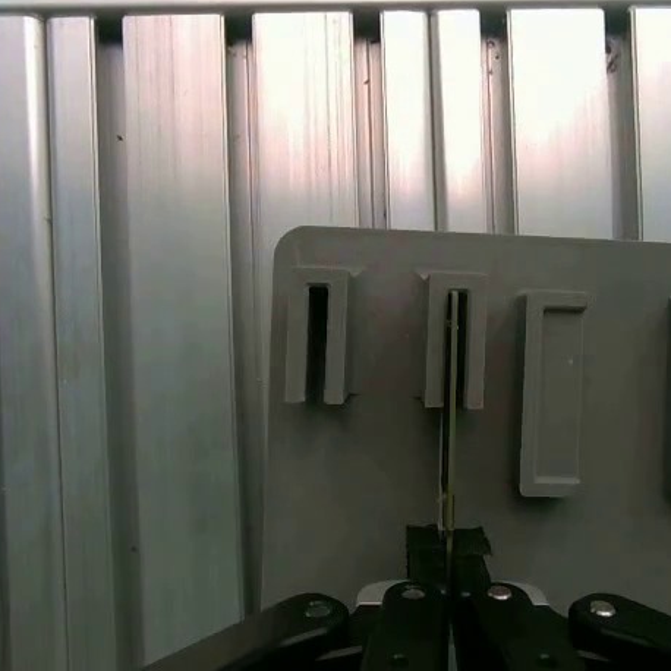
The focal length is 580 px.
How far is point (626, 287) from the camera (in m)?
0.172
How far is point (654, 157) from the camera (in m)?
0.183
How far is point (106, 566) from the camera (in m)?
0.176
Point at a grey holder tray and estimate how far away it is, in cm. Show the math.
Position in the image: (667, 435)
Endpoints: (568, 604), (585, 241)
Span in the image = sqrt((585 - 568)^2 + (604 - 241)^2) = 363 px
Real span ≈ 10.9 cm
Distance = focal length * real span / span in the image = 580 * 10.9 / 363 = 17.4 cm
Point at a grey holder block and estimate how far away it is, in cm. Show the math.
Position in the image: (553, 315)
Endpoints: (545, 497), (555, 292)
Span in the image = sqrt((555 - 545)^2 + (497 - 292)^2) = 205 px
Real span ≈ 5.7 cm
Distance = focal length * real span / span in the image = 580 * 5.7 / 205 = 16.1 cm
